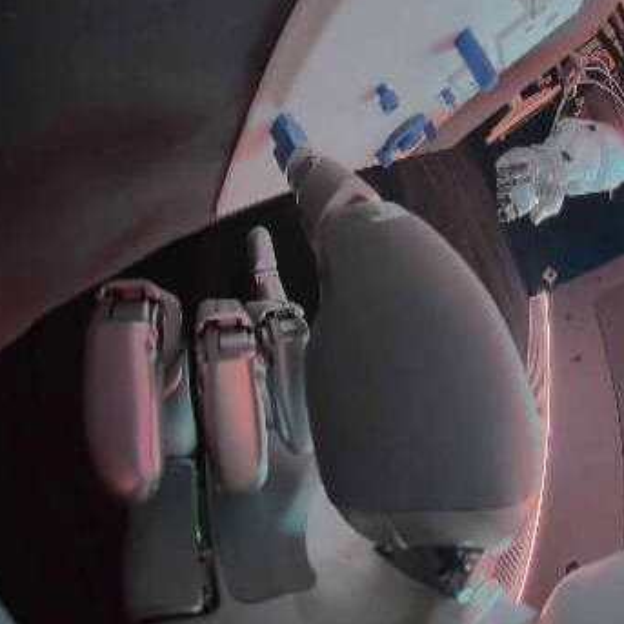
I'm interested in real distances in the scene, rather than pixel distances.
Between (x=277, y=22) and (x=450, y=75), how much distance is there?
8.55 inches

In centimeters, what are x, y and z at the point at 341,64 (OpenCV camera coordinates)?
(1.3, -9.7, 9.5)

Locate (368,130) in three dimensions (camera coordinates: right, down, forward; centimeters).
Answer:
(5.6, -14.7, 21.6)

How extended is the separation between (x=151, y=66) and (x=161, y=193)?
0.260 ft

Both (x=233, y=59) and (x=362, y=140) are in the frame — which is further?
(x=362, y=140)

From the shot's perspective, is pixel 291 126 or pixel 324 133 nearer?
pixel 291 126

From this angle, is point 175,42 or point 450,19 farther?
point 450,19

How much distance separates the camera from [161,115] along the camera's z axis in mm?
85

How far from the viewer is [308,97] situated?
10.8cm

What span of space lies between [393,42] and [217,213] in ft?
0.55

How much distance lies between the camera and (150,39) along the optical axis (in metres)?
0.05

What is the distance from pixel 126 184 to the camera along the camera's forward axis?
0.10 metres

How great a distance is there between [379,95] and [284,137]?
0.07m

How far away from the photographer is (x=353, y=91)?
123mm

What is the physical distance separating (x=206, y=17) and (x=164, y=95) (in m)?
0.03

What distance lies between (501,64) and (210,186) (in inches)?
14.69

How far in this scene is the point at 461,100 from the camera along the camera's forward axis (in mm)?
269

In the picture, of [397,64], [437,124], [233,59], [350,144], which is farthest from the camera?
[437,124]

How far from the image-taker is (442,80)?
0.19 m

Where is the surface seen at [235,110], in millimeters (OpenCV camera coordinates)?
(-43, -86, 112)

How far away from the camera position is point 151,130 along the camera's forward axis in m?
0.09

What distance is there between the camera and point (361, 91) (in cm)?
12.6

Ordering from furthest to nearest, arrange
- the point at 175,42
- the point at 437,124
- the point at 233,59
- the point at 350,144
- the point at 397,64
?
the point at 437,124
the point at 350,144
the point at 397,64
the point at 233,59
the point at 175,42
